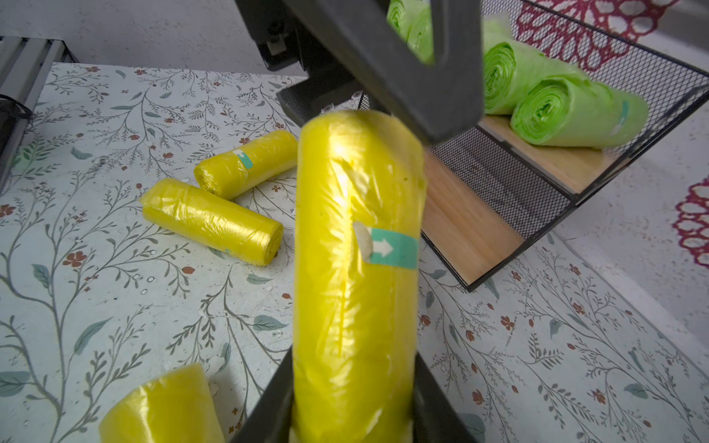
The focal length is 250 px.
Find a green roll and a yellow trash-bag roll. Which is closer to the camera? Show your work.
Green roll: pixel (572, 111), depth ~ 19.9 cm
Yellow trash-bag roll: pixel (180, 206), depth ~ 24.3 cm
Comparison: 19.9 < 24.3
Closer: green roll
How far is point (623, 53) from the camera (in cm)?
37.3
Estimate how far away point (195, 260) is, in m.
0.259
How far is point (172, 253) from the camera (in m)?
0.257
